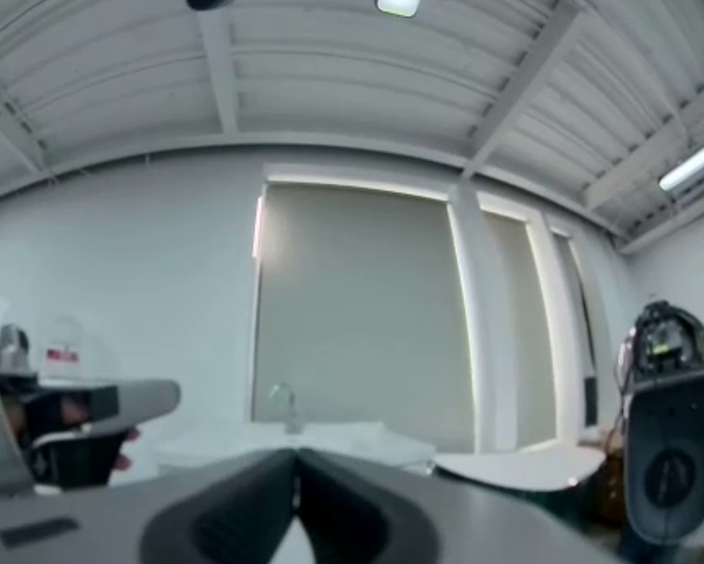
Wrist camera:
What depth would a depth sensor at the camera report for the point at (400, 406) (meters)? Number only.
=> 1.44
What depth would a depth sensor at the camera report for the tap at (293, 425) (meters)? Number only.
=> 1.03
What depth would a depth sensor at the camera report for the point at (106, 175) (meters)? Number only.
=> 1.40
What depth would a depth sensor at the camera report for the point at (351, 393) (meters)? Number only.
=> 1.39
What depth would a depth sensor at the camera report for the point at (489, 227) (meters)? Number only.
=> 2.26
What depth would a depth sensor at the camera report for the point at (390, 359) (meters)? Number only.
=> 1.54
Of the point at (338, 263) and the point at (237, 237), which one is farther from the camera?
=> point at (338, 263)
